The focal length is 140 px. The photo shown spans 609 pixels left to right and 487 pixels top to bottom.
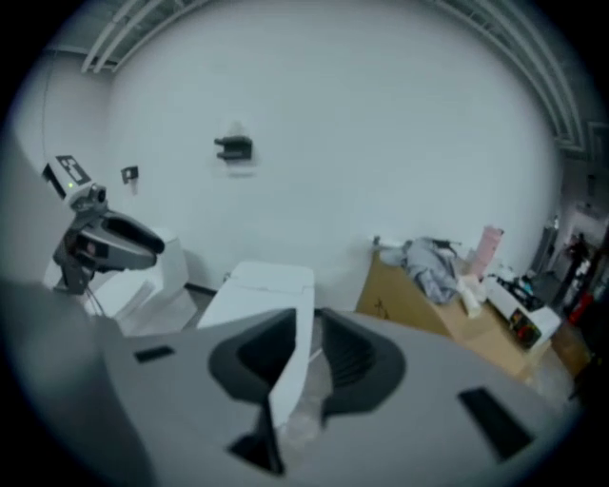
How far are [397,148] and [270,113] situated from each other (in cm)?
65.1

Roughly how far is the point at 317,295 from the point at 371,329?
92.8 cm

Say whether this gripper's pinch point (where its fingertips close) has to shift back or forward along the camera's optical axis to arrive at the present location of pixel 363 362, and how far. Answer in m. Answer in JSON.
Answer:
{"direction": "back", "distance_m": 0.042}

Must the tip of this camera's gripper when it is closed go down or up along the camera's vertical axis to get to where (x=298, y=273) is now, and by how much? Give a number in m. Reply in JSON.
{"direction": "down", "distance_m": 0.119}

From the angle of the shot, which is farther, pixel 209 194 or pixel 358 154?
pixel 209 194

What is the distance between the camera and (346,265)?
2.739 ft

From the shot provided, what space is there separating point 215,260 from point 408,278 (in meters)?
1.119

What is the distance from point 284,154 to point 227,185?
0.360 metres

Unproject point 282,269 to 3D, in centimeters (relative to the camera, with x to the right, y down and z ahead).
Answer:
(-12.9, 15.7, 70.5)

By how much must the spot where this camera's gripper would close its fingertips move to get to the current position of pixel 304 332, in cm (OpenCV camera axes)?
(-0.5, 25.0, 30.6)

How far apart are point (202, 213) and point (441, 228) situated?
1.507 meters

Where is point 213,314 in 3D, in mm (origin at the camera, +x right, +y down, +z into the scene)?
(-333, 269, 418)

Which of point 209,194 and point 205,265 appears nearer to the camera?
point 209,194

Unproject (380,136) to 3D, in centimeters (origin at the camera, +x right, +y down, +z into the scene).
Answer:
(35.1, -49.6, 56.2)

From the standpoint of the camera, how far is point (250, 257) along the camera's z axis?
2.849 ft

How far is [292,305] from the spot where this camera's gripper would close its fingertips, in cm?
45.3

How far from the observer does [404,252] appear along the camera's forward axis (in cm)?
54.1

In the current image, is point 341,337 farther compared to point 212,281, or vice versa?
point 212,281

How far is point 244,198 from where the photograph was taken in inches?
28.85

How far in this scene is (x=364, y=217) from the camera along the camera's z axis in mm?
721

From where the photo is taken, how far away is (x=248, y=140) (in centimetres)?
58.4

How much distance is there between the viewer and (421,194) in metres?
0.641

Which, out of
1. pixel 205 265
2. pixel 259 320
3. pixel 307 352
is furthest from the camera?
pixel 205 265

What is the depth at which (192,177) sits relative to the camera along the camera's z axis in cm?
70.3

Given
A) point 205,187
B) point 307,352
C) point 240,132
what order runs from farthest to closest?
point 205,187 → point 240,132 → point 307,352

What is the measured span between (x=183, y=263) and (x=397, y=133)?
1425mm

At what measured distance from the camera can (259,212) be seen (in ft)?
2.483
